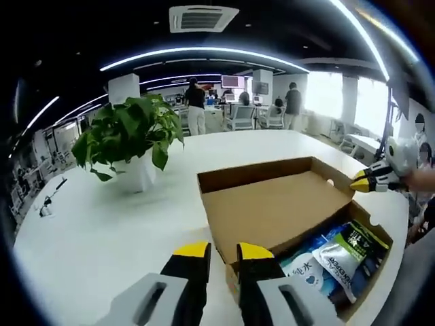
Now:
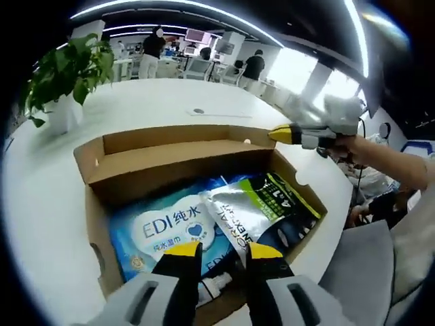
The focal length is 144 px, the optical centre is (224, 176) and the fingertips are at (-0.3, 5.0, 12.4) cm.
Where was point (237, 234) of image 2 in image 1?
[340, 275]
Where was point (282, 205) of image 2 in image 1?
[364, 246]
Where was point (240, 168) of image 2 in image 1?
[331, 222]
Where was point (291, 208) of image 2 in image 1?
[369, 247]
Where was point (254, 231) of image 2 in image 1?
[350, 271]
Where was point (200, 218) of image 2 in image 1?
[312, 270]
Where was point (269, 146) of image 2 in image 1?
[349, 195]
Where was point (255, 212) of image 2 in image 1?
[348, 258]
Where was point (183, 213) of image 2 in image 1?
[300, 269]
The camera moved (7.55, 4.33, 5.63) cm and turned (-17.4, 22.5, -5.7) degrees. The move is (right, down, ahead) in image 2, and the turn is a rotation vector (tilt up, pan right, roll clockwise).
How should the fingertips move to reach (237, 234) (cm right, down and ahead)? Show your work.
In image 1: (340, 275)
Lens distortion: too large to triangulate
Estimated depth ≈ 14.5 cm
Right of the camera ≈ 1.4 cm
Down from the camera ≈ 6.2 cm
Offset = (right, down, depth) - fingertips = (1.4, 6.2, 14.5) - (-0.3, 5.0, 12.4) = (1.7, 1.2, 2.1) cm
Is that point where the fingertips would close? no
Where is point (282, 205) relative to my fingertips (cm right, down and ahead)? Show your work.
In image 1: (364, 246)
Lens distortion: too large to triangulate
Estimated depth ≈ 19.2 cm
Right of the camera ≈ 8.3 cm
Down from the camera ≈ 4.2 cm
Offset = (right, down, depth) - fingertips = (8.3, 4.2, 19.2) - (-0.3, 5.0, 12.4) = (8.6, -0.8, 6.8) cm
Is that point where the fingertips would close? no
